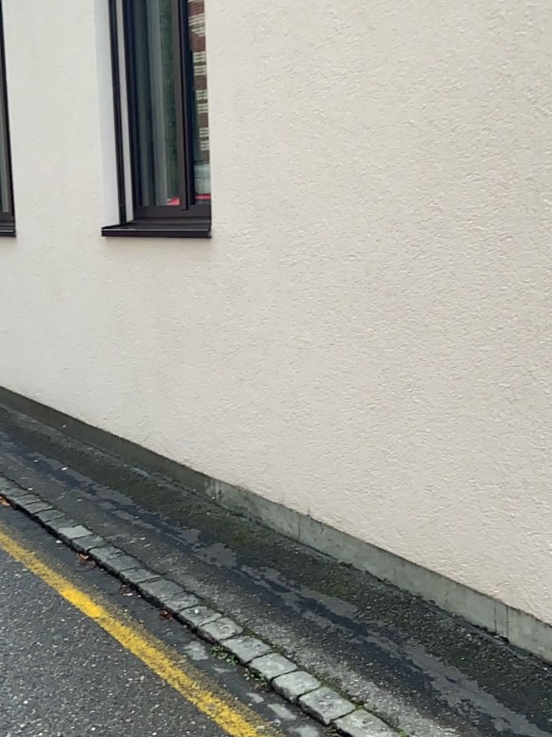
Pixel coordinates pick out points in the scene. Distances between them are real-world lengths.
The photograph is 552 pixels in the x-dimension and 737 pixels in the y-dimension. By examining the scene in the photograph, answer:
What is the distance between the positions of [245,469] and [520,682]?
182 centimetres

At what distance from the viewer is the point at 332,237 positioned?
408 cm

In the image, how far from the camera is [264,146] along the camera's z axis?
14.5 ft

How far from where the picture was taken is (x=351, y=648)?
3586 mm

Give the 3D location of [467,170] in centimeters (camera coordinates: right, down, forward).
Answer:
(64, -67, 345)

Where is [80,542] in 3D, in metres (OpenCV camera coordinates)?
(-0.90, 0.80, 4.72)

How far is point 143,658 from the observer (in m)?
3.59

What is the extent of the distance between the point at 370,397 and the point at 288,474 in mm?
701

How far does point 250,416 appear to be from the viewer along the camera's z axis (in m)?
4.70

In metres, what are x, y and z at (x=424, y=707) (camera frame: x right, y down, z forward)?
(0.46, 1.06, 3.21)

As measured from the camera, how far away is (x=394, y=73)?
3680mm

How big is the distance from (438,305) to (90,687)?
1749 mm

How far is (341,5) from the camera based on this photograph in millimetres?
3886

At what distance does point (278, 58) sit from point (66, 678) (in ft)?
8.42

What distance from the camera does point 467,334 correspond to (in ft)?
11.6

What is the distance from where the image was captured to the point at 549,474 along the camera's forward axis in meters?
3.32
